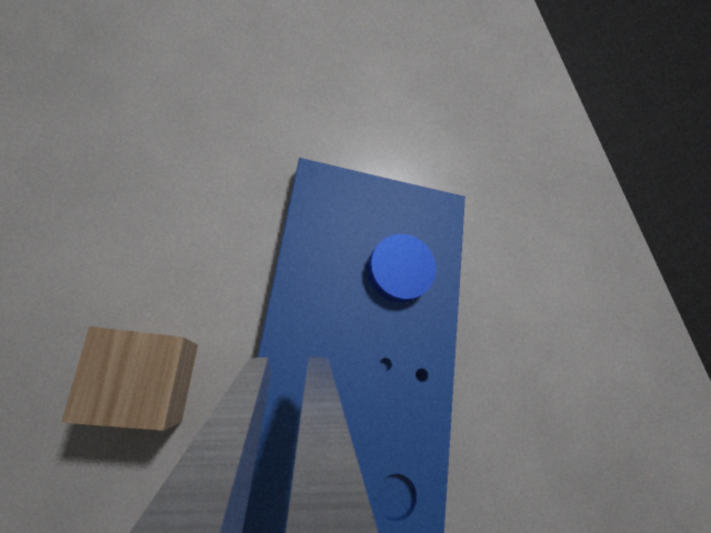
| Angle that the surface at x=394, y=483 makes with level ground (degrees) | 0 deg |
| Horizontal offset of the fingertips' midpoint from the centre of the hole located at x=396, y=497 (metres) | 0.062 metres |
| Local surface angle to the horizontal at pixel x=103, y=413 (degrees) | 0 deg |
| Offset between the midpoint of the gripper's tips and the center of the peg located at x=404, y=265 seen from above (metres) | 0.061 metres |
